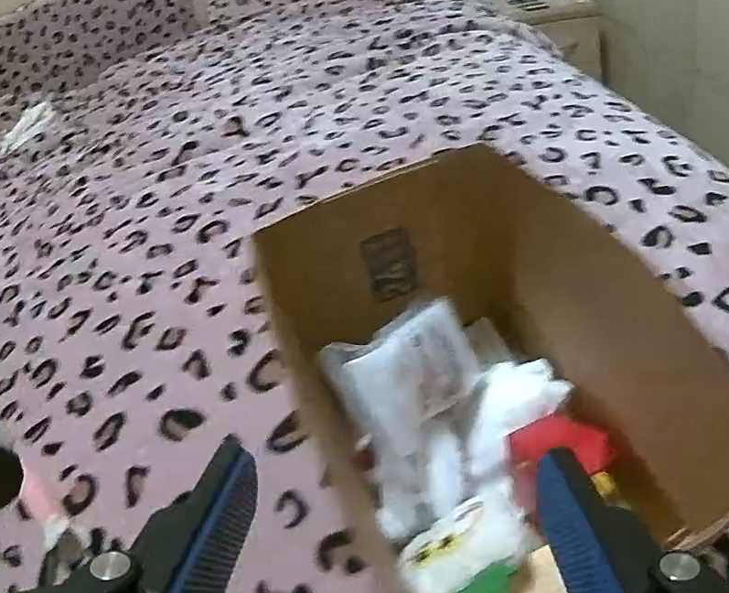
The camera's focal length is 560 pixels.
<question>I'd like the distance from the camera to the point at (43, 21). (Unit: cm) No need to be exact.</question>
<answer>140</answer>
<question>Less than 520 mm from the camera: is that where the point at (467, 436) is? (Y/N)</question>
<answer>Y</answer>
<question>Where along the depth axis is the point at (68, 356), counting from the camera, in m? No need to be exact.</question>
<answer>0.52</answer>
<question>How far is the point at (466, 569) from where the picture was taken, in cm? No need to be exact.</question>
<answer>24</answer>
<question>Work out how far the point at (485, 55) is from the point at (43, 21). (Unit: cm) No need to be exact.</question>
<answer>139</answer>
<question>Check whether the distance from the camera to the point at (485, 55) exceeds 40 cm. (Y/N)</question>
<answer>Y</answer>
